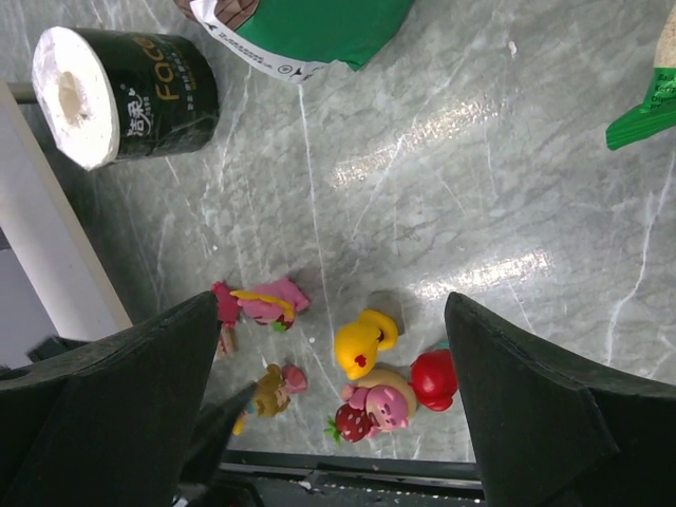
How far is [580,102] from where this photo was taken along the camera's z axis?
0.224 m

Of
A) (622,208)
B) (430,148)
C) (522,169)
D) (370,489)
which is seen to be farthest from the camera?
(370,489)

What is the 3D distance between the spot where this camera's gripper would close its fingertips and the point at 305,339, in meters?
0.271

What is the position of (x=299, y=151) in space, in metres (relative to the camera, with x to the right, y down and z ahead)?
(-0.038, -0.081, 0.338)

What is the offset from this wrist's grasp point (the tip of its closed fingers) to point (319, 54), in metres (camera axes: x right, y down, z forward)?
(-0.009, -0.125, 0.075)

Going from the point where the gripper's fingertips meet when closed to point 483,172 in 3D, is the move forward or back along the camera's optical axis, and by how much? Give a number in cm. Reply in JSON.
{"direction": "forward", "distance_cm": 11.5}

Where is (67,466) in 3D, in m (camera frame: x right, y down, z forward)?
(-0.047, 0.036, 0.069)

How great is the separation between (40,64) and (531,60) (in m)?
0.343

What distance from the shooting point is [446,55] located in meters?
0.253

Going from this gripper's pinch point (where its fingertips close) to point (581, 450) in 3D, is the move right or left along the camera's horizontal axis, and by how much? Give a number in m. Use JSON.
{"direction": "right", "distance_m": 0.041}

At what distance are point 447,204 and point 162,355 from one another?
222 mm

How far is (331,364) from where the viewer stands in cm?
40.0

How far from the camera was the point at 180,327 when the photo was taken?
0.373 feet

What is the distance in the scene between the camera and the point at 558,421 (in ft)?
0.228

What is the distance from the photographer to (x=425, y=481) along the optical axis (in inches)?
15.27

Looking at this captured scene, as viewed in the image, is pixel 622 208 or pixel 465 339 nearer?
pixel 465 339

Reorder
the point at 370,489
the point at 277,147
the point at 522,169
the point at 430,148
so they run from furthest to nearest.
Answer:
the point at 370,489 → the point at 277,147 → the point at 430,148 → the point at 522,169

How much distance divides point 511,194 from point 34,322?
2.751 ft

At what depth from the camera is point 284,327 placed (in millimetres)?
381

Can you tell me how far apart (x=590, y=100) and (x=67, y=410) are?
0.258m

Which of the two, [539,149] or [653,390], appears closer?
[653,390]

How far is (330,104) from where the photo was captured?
0.308 m

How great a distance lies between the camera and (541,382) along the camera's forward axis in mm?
76

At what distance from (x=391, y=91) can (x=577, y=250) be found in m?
0.156

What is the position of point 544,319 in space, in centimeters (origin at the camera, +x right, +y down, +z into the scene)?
(13.1, 4.5, 27.3)

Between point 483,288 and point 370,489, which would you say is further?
point 370,489

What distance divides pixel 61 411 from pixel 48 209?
520mm
